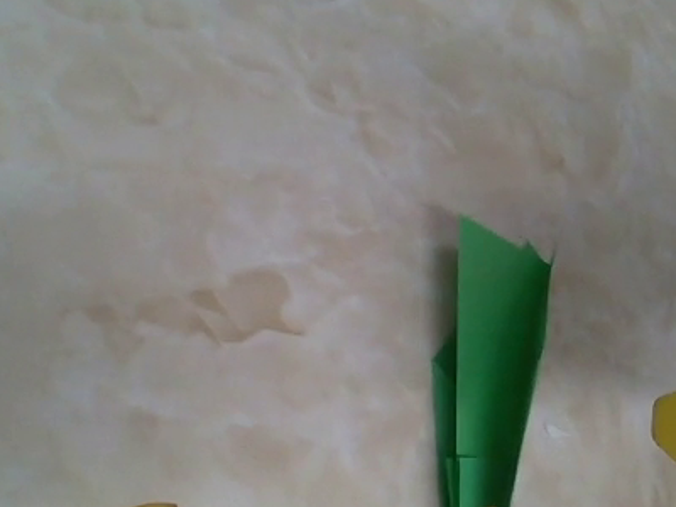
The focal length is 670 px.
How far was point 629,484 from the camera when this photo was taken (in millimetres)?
320

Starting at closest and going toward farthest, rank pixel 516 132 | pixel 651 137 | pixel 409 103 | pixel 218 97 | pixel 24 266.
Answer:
pixel 24 266
pixel 218 97
pixel 409 103
pixel 516 132
pixel 651 137

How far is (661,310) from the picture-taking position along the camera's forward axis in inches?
15.20

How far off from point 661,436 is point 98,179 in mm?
204

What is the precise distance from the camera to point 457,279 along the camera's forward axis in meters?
0.291

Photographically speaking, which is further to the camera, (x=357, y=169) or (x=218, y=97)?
(x=357, y=169)

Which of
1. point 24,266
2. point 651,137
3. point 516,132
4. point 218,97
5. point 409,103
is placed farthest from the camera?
point 651,137

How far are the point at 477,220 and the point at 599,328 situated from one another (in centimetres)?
9.2

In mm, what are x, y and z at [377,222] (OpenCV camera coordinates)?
(17, -13, 289)

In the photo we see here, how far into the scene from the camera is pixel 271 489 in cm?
22.1

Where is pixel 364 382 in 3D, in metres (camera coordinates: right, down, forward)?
(0.010, 0.050, 0.257)

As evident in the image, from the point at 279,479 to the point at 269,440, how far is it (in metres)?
0.014

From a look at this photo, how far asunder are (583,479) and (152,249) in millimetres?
221

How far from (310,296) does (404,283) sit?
4.9cm

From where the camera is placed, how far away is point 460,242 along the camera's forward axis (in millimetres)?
297

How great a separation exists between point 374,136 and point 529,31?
163mm

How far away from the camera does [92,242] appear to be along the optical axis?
0.217 m

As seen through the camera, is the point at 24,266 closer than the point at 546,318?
Yes

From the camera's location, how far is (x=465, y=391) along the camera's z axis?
27.1 cm

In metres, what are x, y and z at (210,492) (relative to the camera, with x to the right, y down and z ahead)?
(-0.041, 0.077, 0.210)

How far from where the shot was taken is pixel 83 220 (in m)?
0.219

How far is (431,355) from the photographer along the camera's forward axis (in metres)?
0.280
